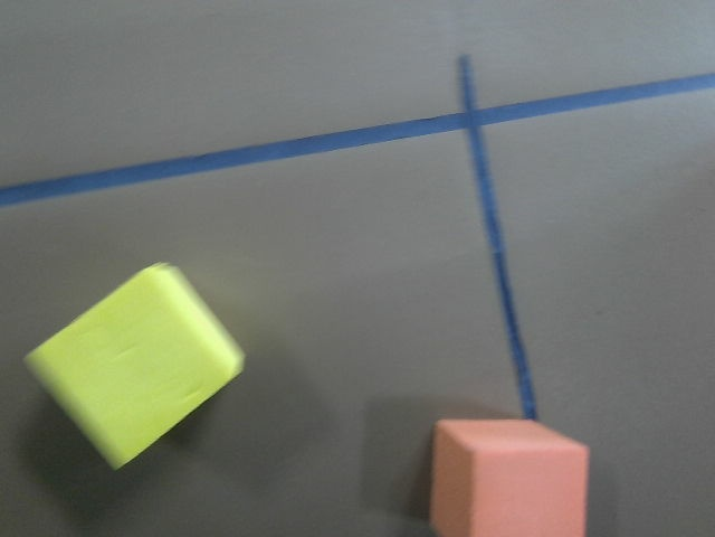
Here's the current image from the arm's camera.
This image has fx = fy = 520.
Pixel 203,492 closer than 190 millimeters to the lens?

No.

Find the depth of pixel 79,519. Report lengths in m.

It's about 0.271 meters away.

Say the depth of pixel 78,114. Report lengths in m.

Pixel 78,114 sits about 0.279 meters away.

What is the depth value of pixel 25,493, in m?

Maybe 0.266 meters.

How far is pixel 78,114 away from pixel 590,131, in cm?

Straight line: 31.1 centimeters.

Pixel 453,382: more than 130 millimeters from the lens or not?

Yes.

